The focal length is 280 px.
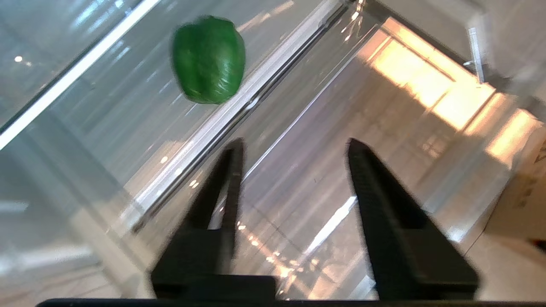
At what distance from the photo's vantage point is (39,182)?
0.292 metres

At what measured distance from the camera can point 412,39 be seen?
0.379 meters

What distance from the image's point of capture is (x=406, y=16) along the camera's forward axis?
14.08 inches

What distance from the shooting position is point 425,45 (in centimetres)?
38.6

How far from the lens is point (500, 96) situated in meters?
0.359

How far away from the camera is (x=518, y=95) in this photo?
0.342 metres

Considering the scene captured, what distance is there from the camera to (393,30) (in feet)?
1.246
